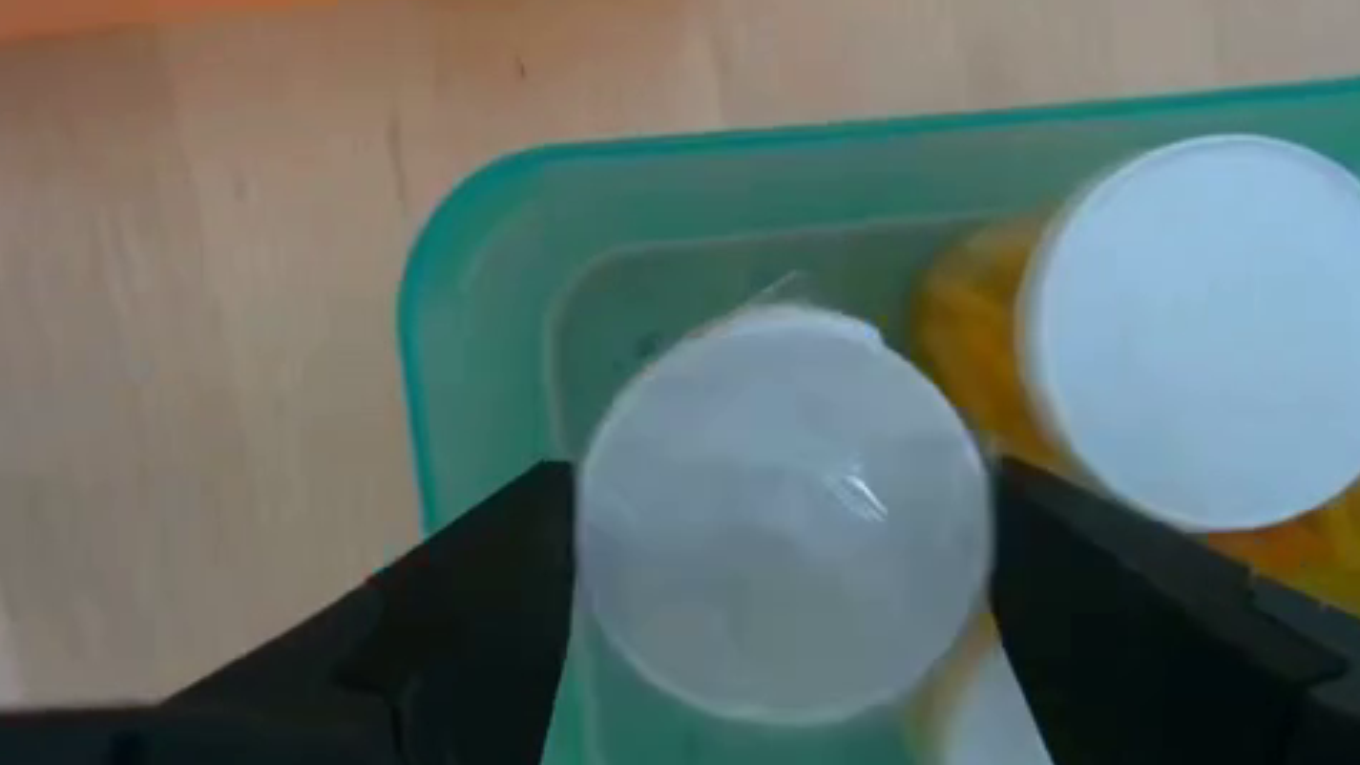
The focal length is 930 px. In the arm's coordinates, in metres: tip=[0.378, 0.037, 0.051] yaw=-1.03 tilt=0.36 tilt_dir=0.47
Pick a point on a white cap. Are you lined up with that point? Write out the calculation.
White cap: at (785, 514)
Going straight down, the gripper lands at: (793, 508)
Offset right in the picture ≈ -0.003 m
Offset up in the picture ≈ 0.002 m
Picture right, in the arm's axes = (cos(yaw), sin(yaw)) = (cos(-1.03), sin(-1.03)) = (0.515, -0.857)
Picture up, in the arm's axes = (-sin(yaw), cos(yaw)) = (0.857, 0.515)
Move = offset right × picture right + offset up × picture up = -0.003 × (0.515, -0.857) + 0.002 × (0.857, 0.515) = (0.000, 0.004) m
Goal = tip + move = (0.378, 0.037) + (0.000, 0.004) = (0.378, 0.041) m
Distance to move = √(0.000² + 0.004²) = 0.004 m
Lined up (within 0.02 m)? 0.004 < 0.02, so yes
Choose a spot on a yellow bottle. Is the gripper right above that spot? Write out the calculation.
Yellow bottle: at (1224, 336)
Going straight down, the gripper lands at: (793, 508)
Offset right in the picture ≈ 0.049 m
Offset up in the picture ≈ 0.021 m
Picture right, in the arm's axes = (cos(yaw), sin(yaw)) = (cos(-1.03), sin(-1.03)) = (0.515, -0.857)
Picture up, in the arm's axes = (-sin(yaw), cos(yaw)) = (0.857, 0.515)
Move = offset right × picture right + offset up × picture up = 0.049 × (0.515, -0.857) + 0.021 × (0.857, 0.515) = (0.043, -0.031) m
Goal = tip + move = (0.378, 0.037) + (0.043, -0.031) = (0.421, 0.006) m
Distance to move = √(0.043² + (-0.031)²) = 0.053 m
Lined up (within 0.02 m)? 0.053 ≥ 0.02, so no
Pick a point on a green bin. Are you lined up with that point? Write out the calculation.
Green bin: at (476, 265)
Going straight down, the gripper lands at: (793, 508)
Offset right in the picture ≈ -0.050 m
Offset up in the picture ≈ 0.033 m
Picture right, in the arm's axes = (cos(yaw), sin(yaw)) = (cos(-1.03), sin(-1.03)) = (0.515, -0.857)
Picture up, in the arm's axes = (-sin(yaw), cos(yaw)) = (0.857, 0.515)
Move = offset right × picture right + offset up × picture up = -0.050 × (0.515, -0.857) + 0.033 × (0.857, 0.515) = (0.003, 0.060) m
Goal = tip + move = (0.378, 0.037) + (0.003, 0.060) = (0.381, 0.097) m
Distance to move = √(0.003² + 0.060²) = 0.060 m
Lined up (within 0.02 m)? 0.060 ≥ 0.02, so no
